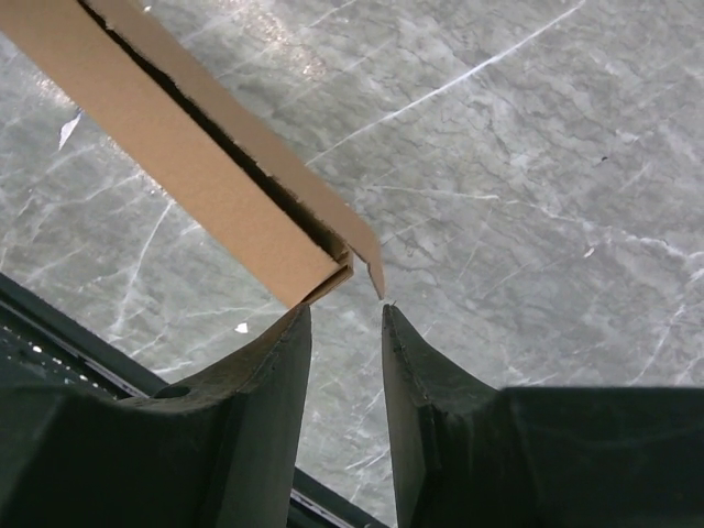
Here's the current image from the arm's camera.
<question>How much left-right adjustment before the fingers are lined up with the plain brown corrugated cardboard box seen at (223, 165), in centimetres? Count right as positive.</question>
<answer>-4.6</answer>
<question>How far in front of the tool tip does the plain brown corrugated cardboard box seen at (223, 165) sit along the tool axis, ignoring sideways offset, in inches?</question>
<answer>1.9</answer>
